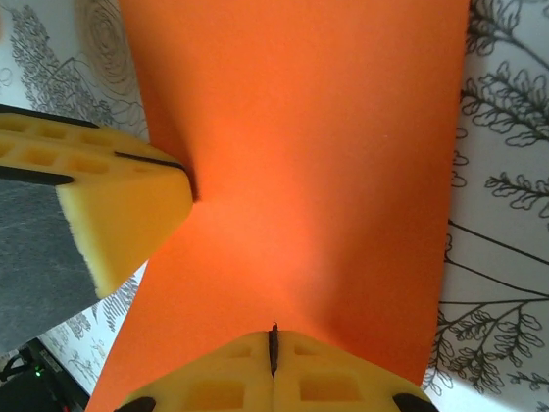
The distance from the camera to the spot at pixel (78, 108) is 15.4 centimeters.
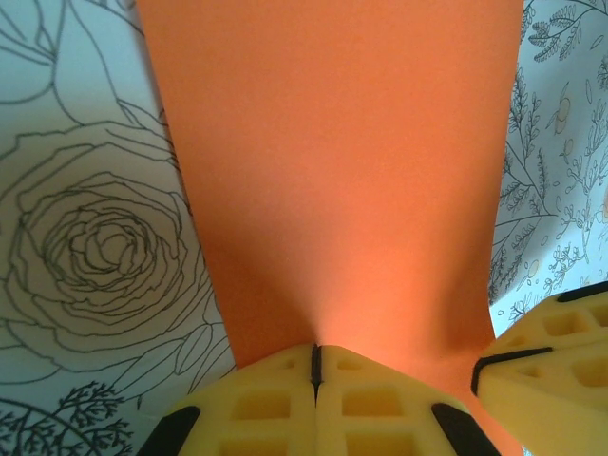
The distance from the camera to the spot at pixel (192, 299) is 7.0 centimeters.
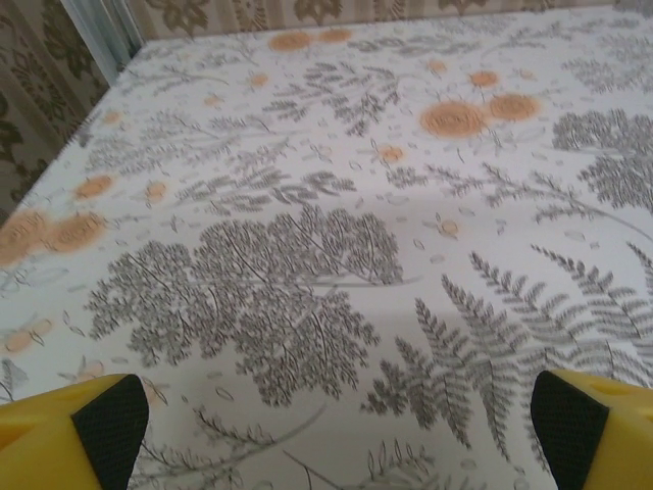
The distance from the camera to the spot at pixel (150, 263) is 21.0 centimeters.
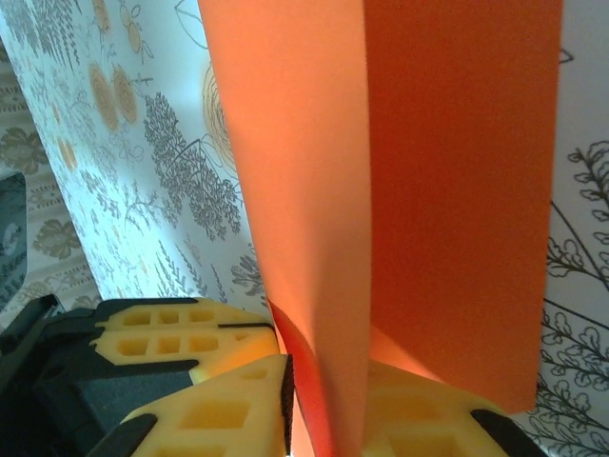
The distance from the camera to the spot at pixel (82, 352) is 12.3 centimeters.
